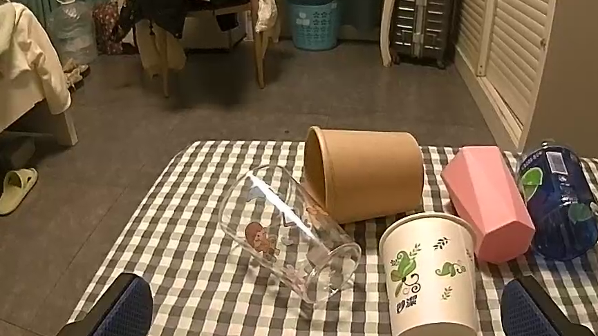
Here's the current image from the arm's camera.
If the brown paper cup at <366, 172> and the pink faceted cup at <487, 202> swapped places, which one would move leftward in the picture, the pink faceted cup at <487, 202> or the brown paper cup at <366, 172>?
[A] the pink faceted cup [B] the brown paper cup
A
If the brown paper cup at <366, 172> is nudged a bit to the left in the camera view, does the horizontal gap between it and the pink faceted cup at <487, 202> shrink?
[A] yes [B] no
B
